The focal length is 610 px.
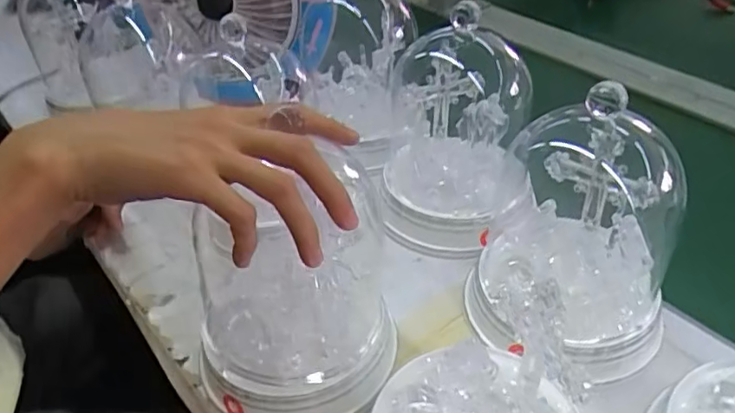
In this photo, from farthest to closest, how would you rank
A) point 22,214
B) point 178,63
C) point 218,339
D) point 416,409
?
point 178,63
point 218,339
point 416,409
point 22,214

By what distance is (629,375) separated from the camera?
0.446 meters

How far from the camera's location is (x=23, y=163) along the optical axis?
1.003 ft

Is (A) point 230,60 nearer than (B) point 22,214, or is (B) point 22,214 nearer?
(B) point 22,214

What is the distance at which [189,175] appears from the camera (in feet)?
1.031

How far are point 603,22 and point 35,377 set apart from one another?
1040 mm

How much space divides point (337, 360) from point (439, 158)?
0.251 metres

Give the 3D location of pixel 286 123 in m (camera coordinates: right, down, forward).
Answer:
(-0.049, -0.050, 0.366)

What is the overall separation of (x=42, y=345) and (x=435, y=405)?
63.1 cm

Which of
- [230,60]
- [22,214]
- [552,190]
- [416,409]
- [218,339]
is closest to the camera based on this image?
[22,214]

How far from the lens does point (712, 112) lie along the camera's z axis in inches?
28.50

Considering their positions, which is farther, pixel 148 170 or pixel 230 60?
pixel 230 60

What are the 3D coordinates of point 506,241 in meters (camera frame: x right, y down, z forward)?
(0.116, 0.029, 0.509)

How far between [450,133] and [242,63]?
8.00 inches

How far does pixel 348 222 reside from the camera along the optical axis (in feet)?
1.152

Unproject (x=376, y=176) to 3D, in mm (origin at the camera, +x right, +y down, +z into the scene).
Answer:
(10, -33, 662)

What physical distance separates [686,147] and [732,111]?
6.4 centimetres

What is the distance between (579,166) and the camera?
454mm

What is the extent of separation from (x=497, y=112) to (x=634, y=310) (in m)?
0.209

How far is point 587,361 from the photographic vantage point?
0.429 metres

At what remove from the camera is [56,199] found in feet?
1.029

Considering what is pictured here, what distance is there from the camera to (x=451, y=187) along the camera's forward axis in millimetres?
550

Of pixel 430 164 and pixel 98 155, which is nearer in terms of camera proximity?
pixel 98 155
